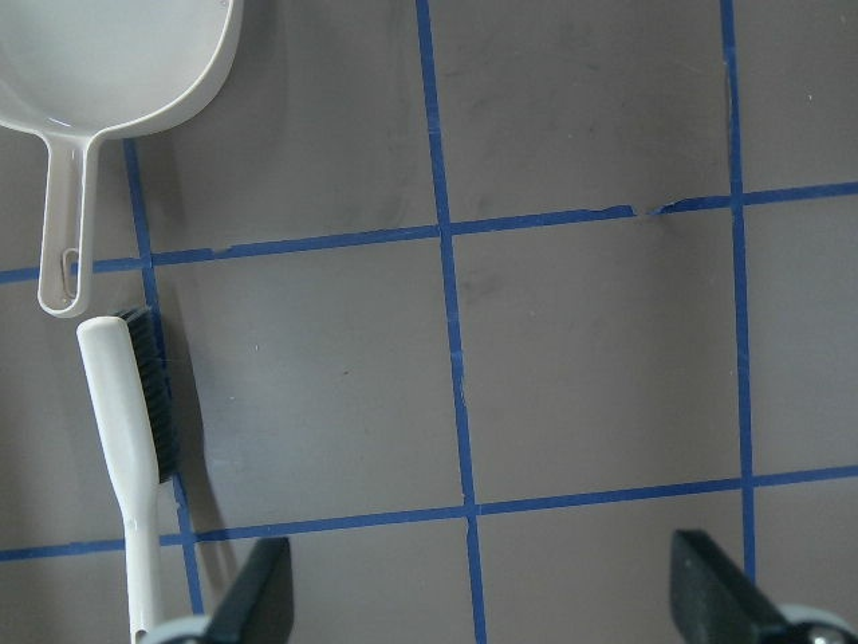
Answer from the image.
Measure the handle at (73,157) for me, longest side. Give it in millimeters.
about 130 mm
